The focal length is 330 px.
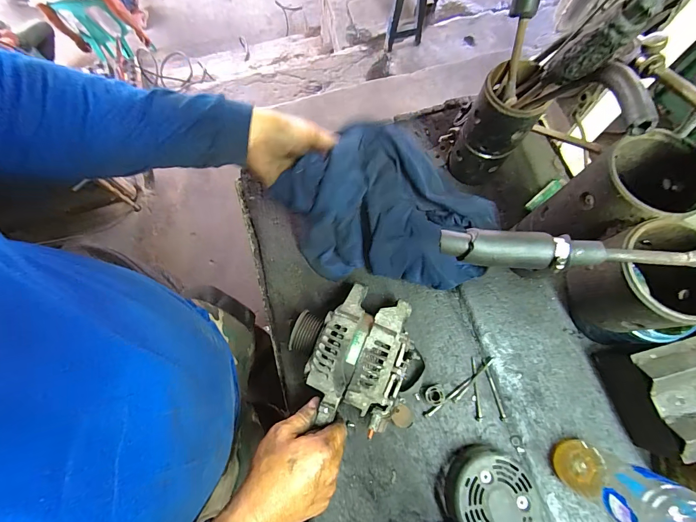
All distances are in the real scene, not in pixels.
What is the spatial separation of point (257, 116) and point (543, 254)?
32.7cm

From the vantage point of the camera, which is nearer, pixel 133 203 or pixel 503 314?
pixel 503 314

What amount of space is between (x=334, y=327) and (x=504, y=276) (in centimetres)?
27.9

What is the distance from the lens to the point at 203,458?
281mm

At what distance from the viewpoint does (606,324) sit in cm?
31.8

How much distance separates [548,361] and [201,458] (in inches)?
17.58

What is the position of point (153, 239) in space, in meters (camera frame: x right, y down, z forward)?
(-0.837, -0.094, 1.436)

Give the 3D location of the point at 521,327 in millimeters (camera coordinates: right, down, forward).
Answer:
(251, 97, 482)

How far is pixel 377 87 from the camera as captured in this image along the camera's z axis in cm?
175.6

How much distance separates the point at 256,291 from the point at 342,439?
3.461 feet

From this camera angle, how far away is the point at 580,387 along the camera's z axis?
0.458 m

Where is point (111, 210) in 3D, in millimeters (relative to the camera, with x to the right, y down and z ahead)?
(-1032, -220, 1455)

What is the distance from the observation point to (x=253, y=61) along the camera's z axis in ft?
7.893

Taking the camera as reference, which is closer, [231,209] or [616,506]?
[616,506]

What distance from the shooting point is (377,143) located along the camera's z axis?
0.451 meters

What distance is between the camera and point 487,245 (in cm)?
27.1

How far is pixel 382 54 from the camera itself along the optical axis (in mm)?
1998

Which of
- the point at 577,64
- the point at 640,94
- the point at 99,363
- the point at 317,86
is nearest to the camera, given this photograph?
the point at 99,363

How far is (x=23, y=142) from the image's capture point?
0.930 feet

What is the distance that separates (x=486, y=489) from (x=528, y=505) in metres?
0.055

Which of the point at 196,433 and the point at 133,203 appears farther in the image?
the point at 133,203

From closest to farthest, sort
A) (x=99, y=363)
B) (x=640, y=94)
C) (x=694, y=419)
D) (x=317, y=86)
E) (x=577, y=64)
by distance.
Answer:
1. (x=99, y=363)
2. (x=640, y=94)
3. (x=577, y=64)
4. (x=694, y=419)
5. (x=317, y=86)

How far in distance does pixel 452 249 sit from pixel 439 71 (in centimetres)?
174.7
